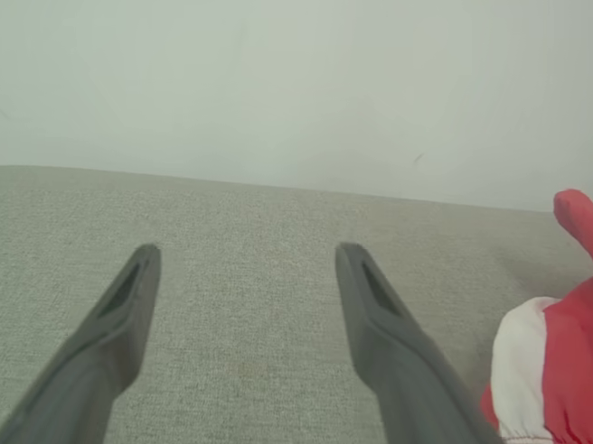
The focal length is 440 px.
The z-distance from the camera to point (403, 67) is 60.0 cm.
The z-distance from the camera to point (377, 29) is 57.6 cm.
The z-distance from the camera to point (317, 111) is 61.1 cm.
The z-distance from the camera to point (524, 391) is 20.7 cm.
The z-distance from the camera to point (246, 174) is 63.5 cm.
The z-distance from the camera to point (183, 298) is 27.3 cm.
